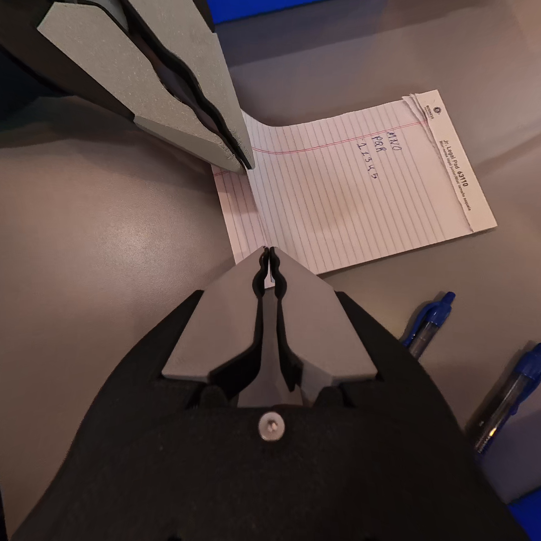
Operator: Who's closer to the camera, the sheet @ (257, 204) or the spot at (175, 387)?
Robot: spot at (175, 387)
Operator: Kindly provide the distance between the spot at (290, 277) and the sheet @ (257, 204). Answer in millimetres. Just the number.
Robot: 102
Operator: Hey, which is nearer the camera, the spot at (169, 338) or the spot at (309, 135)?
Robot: spot at (169, 338)
